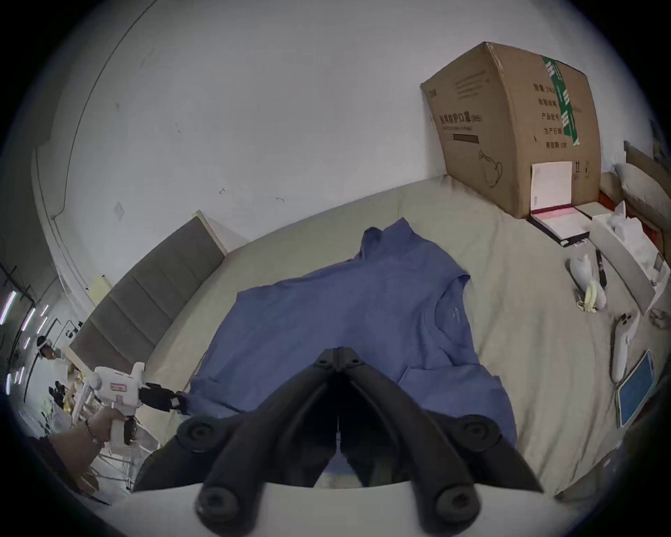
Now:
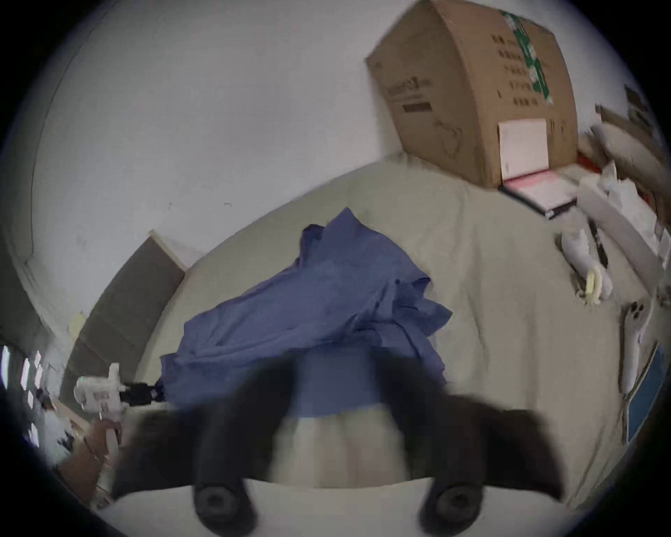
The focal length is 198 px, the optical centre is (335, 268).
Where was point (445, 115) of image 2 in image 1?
[489, 150]
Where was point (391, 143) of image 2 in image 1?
[437, 165]
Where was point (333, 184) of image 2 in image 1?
[382, 195]
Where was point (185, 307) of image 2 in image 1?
[229, 286]
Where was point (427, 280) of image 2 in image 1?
[467, 280]
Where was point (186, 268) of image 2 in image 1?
[227, 252]
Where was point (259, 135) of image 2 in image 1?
[319, 140]
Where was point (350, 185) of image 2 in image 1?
[399, 199]
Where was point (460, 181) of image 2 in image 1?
[496, 209]
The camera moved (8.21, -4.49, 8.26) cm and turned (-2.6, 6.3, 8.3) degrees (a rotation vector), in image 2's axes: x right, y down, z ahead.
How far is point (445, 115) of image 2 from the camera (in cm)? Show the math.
Match in image 1: (489, 150)
Lens distortion: too large to triangulate
Depth ≈ 36.3 cm
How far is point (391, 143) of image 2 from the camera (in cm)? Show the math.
Match in image 1: (437, 165)
Lens distortion: too large to triangulate
Depth ≈ 81.1 cm
